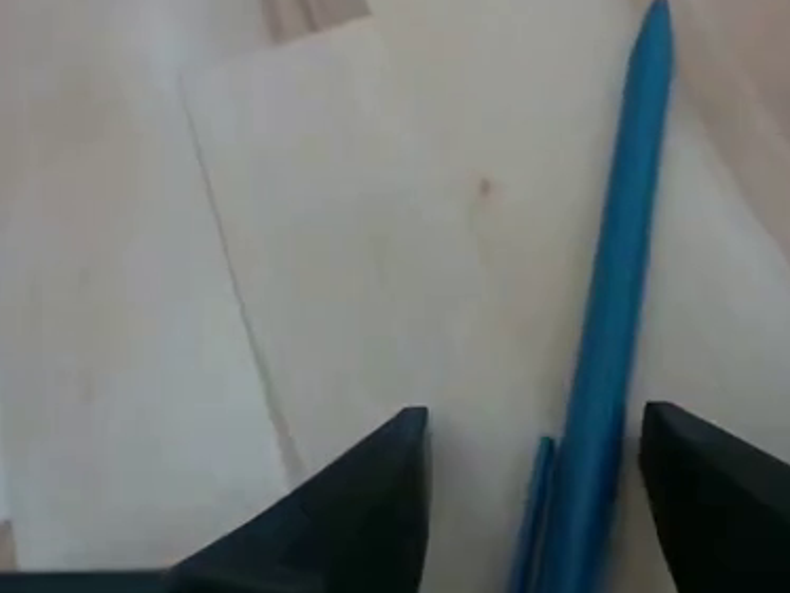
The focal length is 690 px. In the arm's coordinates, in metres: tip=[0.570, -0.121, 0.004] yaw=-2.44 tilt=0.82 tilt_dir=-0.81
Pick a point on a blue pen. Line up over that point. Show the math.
Blue pen: pixel (611, 332)
Going straight down, the gripper lands at: (534, 436)
Error right in the picture ≈ 0.012 m
Error up in the picture ≈ 0.013 m
Picture right, in the arm's axes = (cos(yaw), sin(yaw)) = (cos(-2.44), sin(-2.44)) = (-0.764, -0.645)
Picture up, in the arm's axes = (-sin(yaw), cos(yaw)) = (0.645, -0.764)
Move = error right × picture right + error up × picture up = 0.012 × (-0.764, -0.645) + 0.013 × (0.645, -0.764) = (-0.001, -0.018) m
Goal = tip + move = (0.570, -0.121) + (-0.001, -0.018) = (0.569, -0.139) m
Distance to move = √((-0.001)² + (-0.018)²) = 0.018 m
Already lined up (within 0.02 m)? 0.018 < 0.02, so yes
